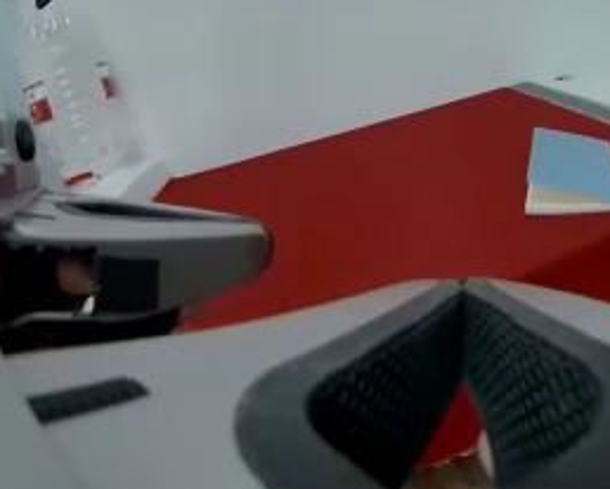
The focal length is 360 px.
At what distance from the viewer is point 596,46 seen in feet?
2.708

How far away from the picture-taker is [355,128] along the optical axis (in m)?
1.082

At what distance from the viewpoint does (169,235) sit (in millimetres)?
139

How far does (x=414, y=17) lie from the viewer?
0.877m

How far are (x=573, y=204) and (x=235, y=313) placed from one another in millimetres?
509

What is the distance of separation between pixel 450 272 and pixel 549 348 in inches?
16.25

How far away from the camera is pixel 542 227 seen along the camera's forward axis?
42.9cm

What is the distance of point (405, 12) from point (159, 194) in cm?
91.3

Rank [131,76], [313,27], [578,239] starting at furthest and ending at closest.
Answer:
[131,76] → [313,27] → [578,239]

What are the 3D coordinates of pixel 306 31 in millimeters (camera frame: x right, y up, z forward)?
(-34, 595, 942)

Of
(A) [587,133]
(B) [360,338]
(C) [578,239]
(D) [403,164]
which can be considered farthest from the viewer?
(D) [403,164]

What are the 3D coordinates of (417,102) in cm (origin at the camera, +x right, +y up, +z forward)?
(33.1, 42.9, 101.8)

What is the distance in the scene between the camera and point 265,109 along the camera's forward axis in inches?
42.48

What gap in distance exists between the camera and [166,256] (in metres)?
0.139

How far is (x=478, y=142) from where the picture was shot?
704 millimetres

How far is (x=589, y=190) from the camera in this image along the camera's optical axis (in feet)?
1.305

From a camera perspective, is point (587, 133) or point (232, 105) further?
point (232, 105)

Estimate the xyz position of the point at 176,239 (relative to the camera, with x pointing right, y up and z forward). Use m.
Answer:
(-0.046, 0.000, 0.139)

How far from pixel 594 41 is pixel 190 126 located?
1.423m

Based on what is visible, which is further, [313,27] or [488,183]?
[313,27]

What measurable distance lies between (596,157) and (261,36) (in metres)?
0.940

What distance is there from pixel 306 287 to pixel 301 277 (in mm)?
27

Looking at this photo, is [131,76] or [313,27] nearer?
[313,27]
